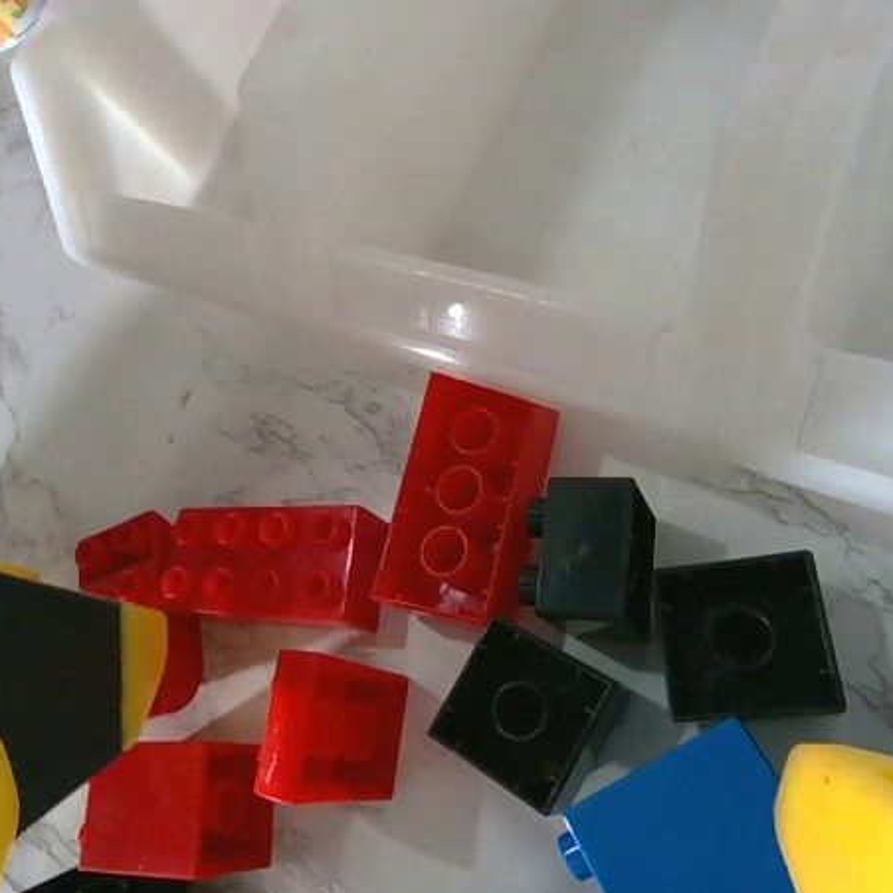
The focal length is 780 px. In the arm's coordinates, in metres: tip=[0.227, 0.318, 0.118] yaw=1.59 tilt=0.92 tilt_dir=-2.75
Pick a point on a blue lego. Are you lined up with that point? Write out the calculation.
Blue lego: pixel (676, 842)
Where the gripper would land if lowered vertically: (570, 796)
Offset right in the image: about 0.021 m
Offset up in the image: about -0.007 m
Image right, in the arm's axes = (cos(yaw), sin(yaw)) = (cos(1.59), sin(1.59)) = (-0.019, 1.000)
Image up, in the arm's axes = (-sin(yaw), cos(yaw)) = (-1.000, -0.019)
Move = offset right * image right + offset up * image up = 0.021 * (-0.019, 1.000) + (-0.007) * (-1.000, -0.019) = (0.007, 0.021) m
Goal = tip + move = (0.227, 0.318) + (0.007, 0.021) = (0.234, 0.339) m
Length of the move = sqrt(0.007^2 + 0.021^2) = 0.022 m
Lined up (within 0.02 m)? 0.022 >= 0.02, so no
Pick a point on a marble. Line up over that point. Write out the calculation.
Marble: pixel (68, 400)
Where the gripper would land if lowered vertically: (570, 796)
Offset right in the image: about -0.194 m
Offset up in the image: about 0.149 m
Image right, in the arm's axes = (cos(yaw), sin(yaw)) = (cos(1.59), sin(1.59)) = (-0.019, 1.000)
Image up, in the arm's axes = (-sin(yaw), cos(yaw)) = (-1.000, -0.019)
Move = offset right * image right + offset up * image up = -0.194 * (-0.019, 1.000) + 0.149 * (-1.000, -0.019) = (-0.145, -0.197) m
Goal = tip + move = (0.227, 0.318) + (-0.145, -0.197) = (0.082, 0.121) m
Length of the move = sqrt((-0.145)^2 + (-0.197)^2) = 0.245 m
Lined up before the move (within 0.02 m)? 0.245 >= 0.02, so no
